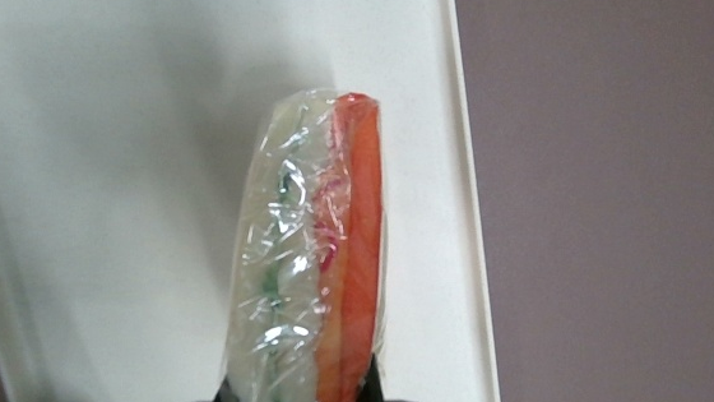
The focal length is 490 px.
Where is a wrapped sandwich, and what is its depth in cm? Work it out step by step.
Pixel: (316, 295)
Opposite edges: (231, 294), (379, 307)
Apparent size = √((379 − 231)² + (307 − 294)²) = 149 px
Real size ≈ 4.0 cm
Distance from the camera = focal length × real size ÷ apparent size = 490 × 4.0 ÷ 149 = 13.2 cm
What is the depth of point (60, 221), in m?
0.261
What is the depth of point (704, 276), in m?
0.284
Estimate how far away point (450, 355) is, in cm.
28.3
